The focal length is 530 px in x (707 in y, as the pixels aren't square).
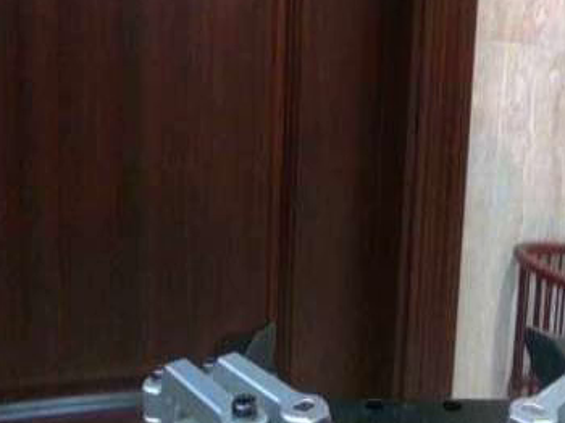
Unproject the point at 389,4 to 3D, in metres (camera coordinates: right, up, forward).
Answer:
(0.138, 0.200, 0.648)

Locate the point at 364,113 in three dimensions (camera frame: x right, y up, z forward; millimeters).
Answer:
(112, 99, 694)

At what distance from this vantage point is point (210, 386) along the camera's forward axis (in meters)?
0.159

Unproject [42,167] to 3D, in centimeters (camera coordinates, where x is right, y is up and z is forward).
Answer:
(-27.6, 4.1, 67.3)

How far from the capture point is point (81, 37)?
0.651 m

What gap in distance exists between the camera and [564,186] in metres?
0.641

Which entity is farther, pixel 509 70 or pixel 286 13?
pixel 286 13

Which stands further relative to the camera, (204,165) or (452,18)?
(204,165)

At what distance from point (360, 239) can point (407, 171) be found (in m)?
0.129

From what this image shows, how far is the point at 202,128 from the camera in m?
0.682

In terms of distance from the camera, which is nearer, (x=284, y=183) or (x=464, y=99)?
(x=464, y=99)

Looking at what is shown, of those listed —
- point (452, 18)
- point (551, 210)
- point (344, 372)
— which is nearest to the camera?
point (452, 18)

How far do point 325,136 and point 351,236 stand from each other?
0.111 m

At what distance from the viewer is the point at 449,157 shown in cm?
59.3

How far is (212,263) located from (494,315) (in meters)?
0.373

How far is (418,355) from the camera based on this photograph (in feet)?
2.069

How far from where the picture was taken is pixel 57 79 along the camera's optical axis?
657 mm

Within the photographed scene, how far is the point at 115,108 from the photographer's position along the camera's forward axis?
0.669 metres

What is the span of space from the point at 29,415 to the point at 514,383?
1.949 feet

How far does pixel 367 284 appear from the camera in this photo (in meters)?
0.715

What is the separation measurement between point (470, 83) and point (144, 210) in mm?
418

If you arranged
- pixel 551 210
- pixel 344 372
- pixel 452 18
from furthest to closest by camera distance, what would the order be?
pixel 344 372, pixel 551 210, pixel 452 18

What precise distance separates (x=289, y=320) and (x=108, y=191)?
26.0 centimetres
